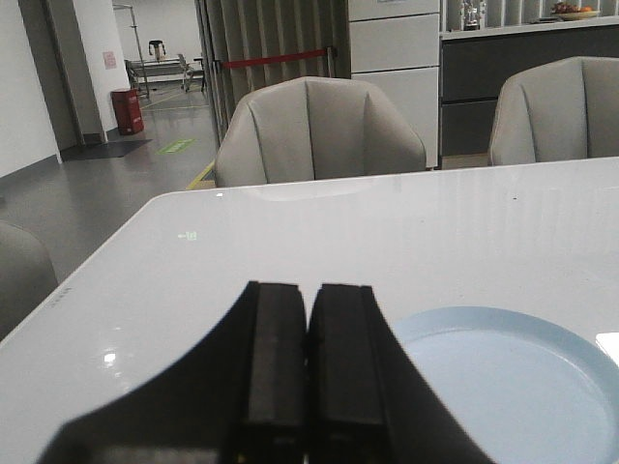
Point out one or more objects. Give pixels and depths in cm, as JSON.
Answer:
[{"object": "plate", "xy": [503, 382], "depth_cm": 36.5}]

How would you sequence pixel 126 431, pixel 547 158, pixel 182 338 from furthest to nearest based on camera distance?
pixel 547 158
pixel 182 338
pixel 126 431

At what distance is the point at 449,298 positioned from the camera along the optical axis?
482mm

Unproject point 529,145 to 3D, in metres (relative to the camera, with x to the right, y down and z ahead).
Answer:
(0.466, -0.139, 1.016)

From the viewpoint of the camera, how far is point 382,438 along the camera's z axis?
6.9 centimetres

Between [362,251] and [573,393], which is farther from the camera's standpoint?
[362,251]

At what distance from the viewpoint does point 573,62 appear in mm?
1046

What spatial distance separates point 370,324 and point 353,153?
1054mm

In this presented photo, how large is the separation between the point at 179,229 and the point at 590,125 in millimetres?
891

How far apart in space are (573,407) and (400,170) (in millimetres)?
778

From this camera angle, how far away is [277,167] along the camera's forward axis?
113.4cm

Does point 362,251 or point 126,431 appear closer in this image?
point 126,431

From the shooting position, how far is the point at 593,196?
69.9 cm

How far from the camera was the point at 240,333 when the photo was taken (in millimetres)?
92

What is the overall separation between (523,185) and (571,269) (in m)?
0.293

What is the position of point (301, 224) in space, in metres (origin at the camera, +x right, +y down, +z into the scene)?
(-0.014, 0.021, 0.709)

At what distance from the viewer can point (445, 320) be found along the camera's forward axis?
1.463 ft

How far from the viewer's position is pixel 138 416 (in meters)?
0.066
